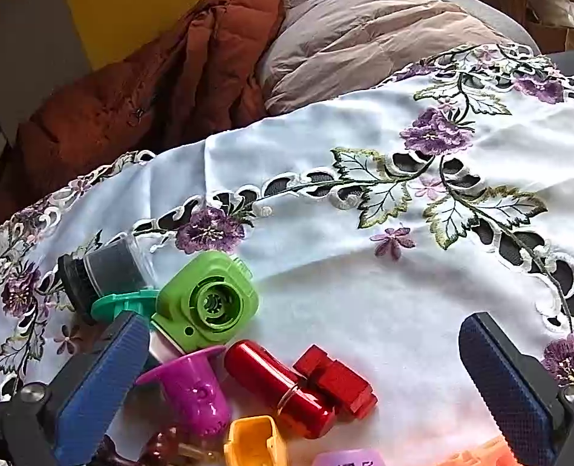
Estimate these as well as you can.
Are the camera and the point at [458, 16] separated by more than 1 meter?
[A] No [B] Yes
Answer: A
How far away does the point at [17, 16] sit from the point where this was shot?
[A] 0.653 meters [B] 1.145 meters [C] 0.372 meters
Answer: A
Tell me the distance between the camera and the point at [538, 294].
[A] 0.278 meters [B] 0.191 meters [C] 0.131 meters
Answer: B
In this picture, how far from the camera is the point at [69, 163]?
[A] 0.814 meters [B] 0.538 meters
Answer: B
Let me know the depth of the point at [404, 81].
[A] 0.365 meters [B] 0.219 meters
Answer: A
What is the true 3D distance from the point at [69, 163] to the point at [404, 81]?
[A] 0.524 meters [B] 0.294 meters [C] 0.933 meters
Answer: A
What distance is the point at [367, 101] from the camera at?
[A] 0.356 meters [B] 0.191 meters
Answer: A
